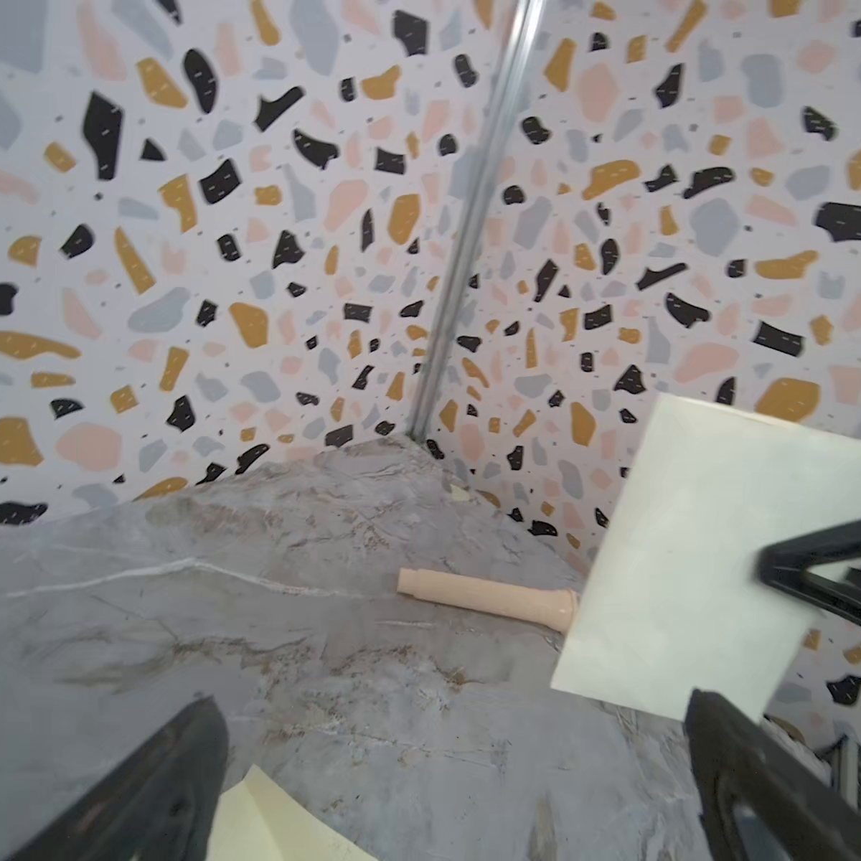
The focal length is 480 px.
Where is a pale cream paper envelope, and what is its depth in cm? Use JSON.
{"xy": [741, 479], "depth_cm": 17.3}
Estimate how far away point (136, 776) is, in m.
0.073
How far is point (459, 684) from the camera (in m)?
0.474
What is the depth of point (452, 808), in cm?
38.2
